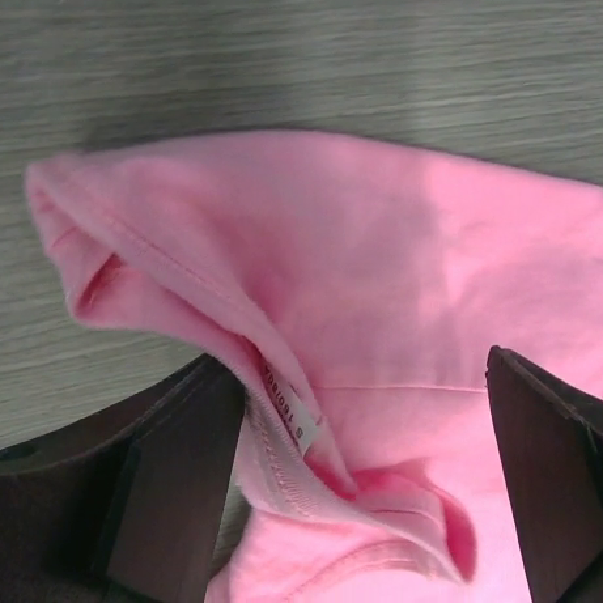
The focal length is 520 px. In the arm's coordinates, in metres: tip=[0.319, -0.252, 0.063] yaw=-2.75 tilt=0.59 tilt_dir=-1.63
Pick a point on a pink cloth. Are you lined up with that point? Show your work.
Pink cloth: pixel (366, 268)
Where the gripper would land: (334, 304)
Offset right in the image ≈ 0.012 m
Offset up in the image ≈ 0.012 m
Image right, in the arm's axes = (cos(yaw), sin(yaw)) = (cos(-2.75), sin(-2.75)) = (-0.924, -0.382)
Image up, in the arm's axes = (-sin(yaw), cos(yaw)) = (0.382, -0.924)
Move = offset right × image right + offset up × image up = 0.012 × (-0.924, -0.382) + 0.012 × (0.382, -0.924) = (-0.007, -0.016) m
New position = tip + move = (0.319, -0.252) + (-0.007, -0.016) = (0.312, -0.268) m
Distance to move = √((-0.007)² + (-0.016)²) = 0.017 m
Lined up (within 0.02 m)? 0.017 < 0.02, so yes
